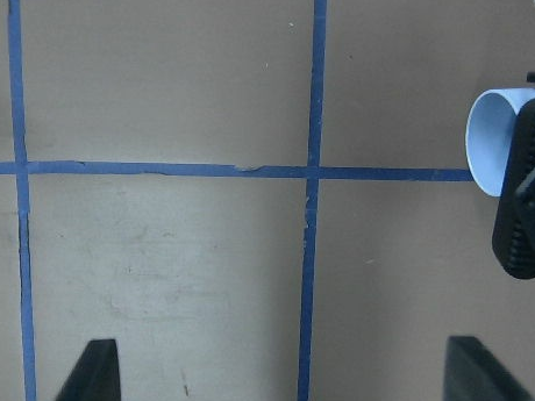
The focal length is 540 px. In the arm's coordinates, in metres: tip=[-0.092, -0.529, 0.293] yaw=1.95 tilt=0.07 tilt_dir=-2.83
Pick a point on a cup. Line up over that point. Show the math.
Cup: pixel (492, 117)
Spot straight below the gripper: (262, 215)
Offset right in the picture ≈ 0.177 m
Offset up in the picture ≈ 0.075 m
Picture right, in the arm's axes = (cos(yaw), sin(yaw)) = (cos(1.95), sin(1.95)) = (-0.370, 0.929)
Picture up, in the arm's axes = (-sin(yaw), cos(yaw)) = (-0.929, -0.370)
Move = offset right × picture right + offset up × picture up = 0.177 × (-0.370, 0.929) + 0.075 × (-0.929, -0.370) = (-0.135, 0.137) m
New position = tip + move = (-0.092, -0.529) + (-0.135, 0.137) = (-0.227, -0.392) m
Length of the move = √((-0.135)² + 0.137²) = 0.192 m
Lined up before the move (within 0.02 m)? 0.192 ≥ 0.02, so no
